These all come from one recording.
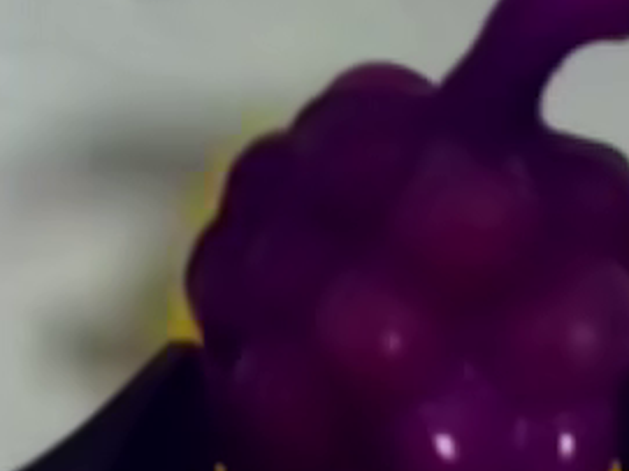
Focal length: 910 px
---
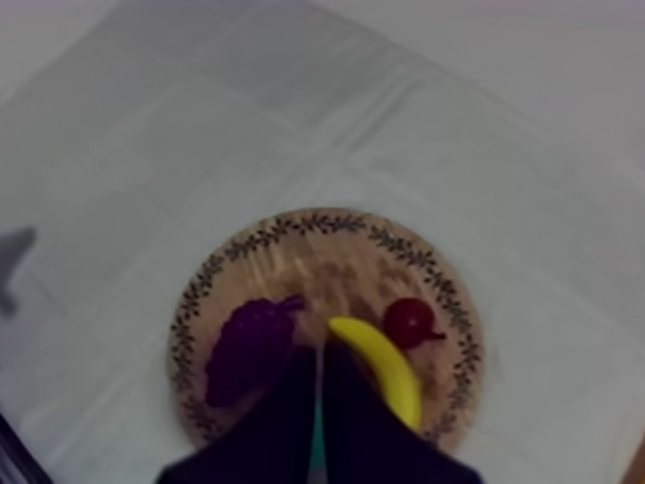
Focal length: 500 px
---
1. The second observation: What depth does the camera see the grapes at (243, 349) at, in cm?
43.5
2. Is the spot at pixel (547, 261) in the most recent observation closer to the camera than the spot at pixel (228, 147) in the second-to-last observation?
No.
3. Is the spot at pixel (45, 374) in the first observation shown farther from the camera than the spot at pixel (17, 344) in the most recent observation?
No.
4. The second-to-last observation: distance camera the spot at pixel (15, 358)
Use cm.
36.1
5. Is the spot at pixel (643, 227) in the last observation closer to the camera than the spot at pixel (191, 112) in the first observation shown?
No.
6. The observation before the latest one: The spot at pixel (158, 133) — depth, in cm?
37.9
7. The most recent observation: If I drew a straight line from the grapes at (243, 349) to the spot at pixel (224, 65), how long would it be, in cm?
39.0
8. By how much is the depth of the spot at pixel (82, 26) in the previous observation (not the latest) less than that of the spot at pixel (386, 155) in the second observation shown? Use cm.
17.4
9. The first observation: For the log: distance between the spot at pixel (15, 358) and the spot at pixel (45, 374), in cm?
1.5
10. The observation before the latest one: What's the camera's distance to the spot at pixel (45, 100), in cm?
37.5
